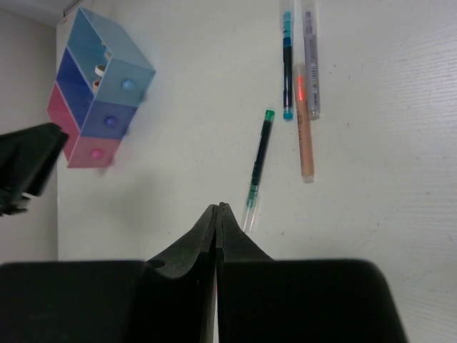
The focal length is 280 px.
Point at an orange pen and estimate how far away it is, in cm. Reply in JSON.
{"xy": [307, 160], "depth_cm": 27.7}
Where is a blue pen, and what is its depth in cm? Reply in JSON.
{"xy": [288, 18], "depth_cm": 29.3}
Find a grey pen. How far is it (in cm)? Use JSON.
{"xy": [313, 80], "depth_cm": 27.1}
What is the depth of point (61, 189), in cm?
71.1
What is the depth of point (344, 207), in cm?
26.1
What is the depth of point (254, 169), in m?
0.322
